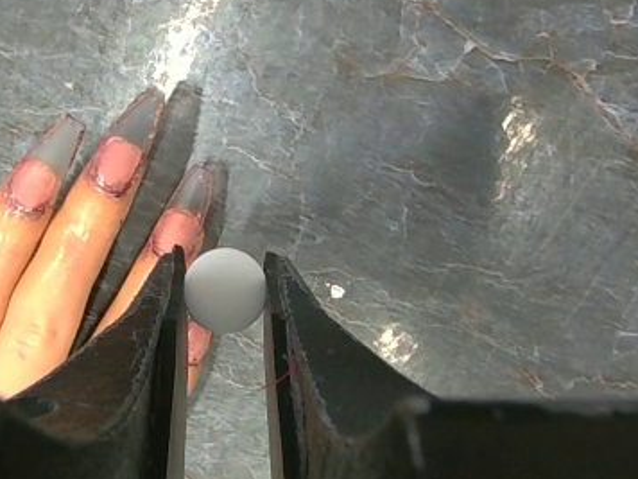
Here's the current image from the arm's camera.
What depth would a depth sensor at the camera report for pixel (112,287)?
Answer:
7.2 inches
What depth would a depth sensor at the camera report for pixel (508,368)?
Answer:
6.8 inches
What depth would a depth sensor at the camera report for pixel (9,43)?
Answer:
6.6 inches
